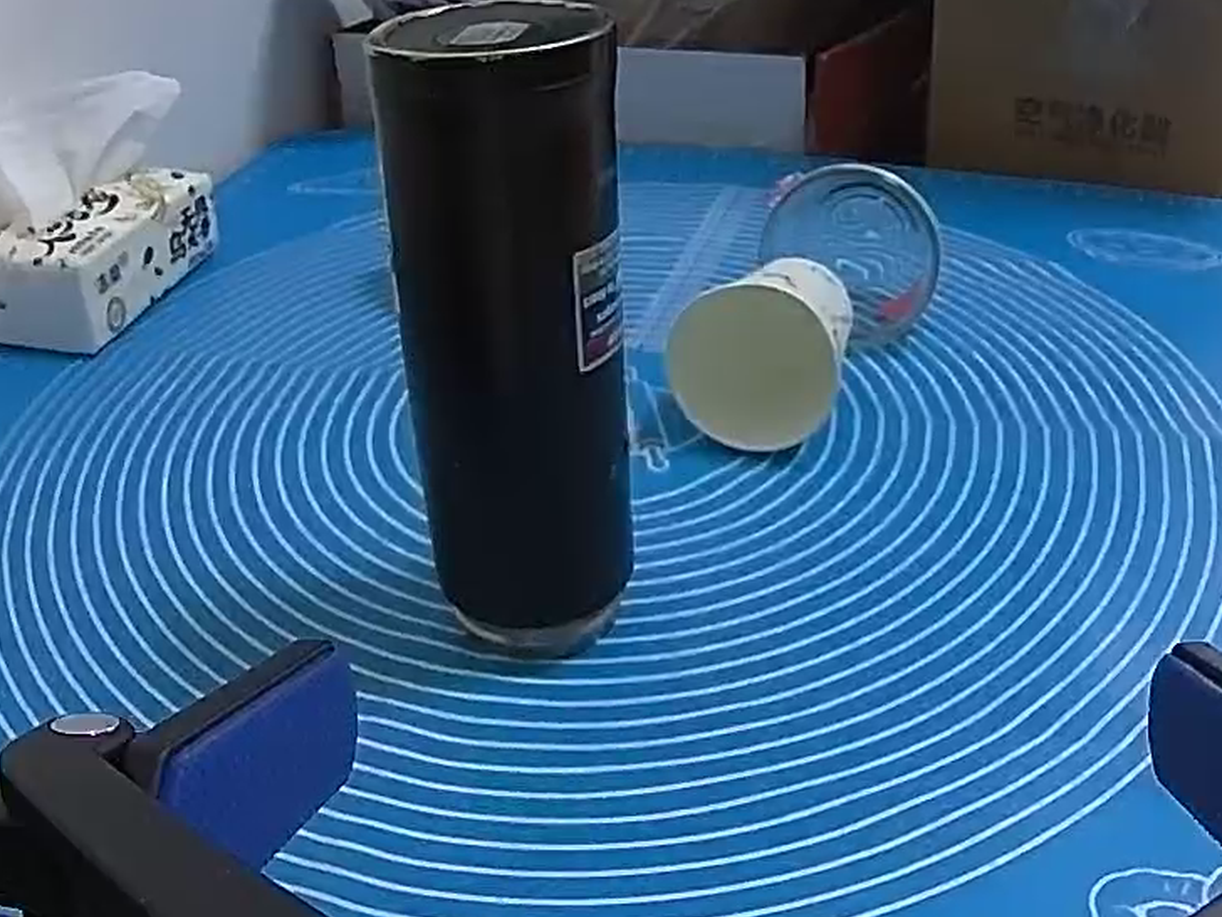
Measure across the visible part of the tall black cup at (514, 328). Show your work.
Physical span ≈ 6.2 cm
Opposite edges: (399, 332), (622, 325)
Apparent span = √((622 − 399)² + (332 − 325)²) = 223 px
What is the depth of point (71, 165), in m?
0.563
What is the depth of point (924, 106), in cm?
90.1
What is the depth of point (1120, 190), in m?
0.763
